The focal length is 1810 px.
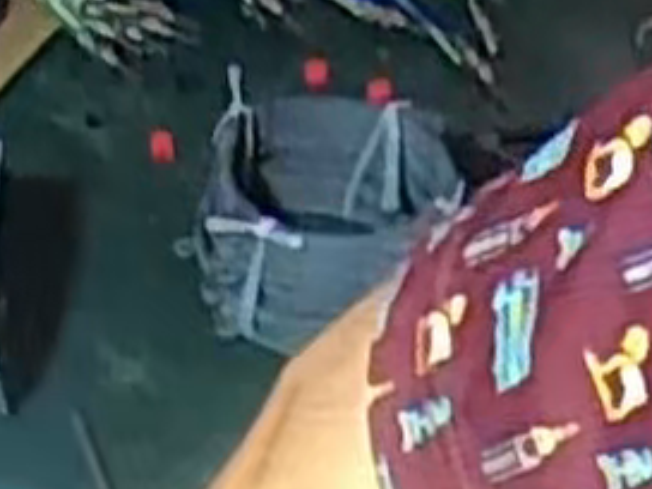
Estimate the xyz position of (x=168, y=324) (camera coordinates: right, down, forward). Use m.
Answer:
(-0.080, 0.041, 0.917)

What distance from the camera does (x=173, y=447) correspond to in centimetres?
87.4

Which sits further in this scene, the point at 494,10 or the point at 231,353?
the point at 494,10

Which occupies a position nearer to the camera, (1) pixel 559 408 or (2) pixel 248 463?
(1) pixel 559 408

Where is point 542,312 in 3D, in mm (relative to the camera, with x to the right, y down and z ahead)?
(36, 12, 310)

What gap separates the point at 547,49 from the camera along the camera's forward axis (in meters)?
1.121

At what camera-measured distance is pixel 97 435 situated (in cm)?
86.8

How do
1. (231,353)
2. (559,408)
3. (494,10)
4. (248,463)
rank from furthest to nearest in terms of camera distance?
(494,10) → (231,353) → (248,463) → (559,408)

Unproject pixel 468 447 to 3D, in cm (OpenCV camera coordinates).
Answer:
(2.5, 3.6, 32.3)

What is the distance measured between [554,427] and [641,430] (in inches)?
0.56

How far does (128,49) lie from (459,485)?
77.5cm

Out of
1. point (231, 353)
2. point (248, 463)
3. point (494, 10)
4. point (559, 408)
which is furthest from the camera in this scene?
point (494, 10)

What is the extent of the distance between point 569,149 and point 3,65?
0.749 m

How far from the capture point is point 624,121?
0.318m

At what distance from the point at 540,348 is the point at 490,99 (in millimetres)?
782

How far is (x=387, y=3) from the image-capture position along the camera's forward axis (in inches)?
44.03

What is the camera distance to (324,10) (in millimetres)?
1109

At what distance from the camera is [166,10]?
3.545 feet

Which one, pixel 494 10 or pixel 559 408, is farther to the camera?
pixel 494 10

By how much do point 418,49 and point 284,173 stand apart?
0.172m

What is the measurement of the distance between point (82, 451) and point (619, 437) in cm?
58.6

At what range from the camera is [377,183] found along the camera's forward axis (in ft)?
3.189

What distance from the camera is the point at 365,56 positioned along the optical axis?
1.101 metres
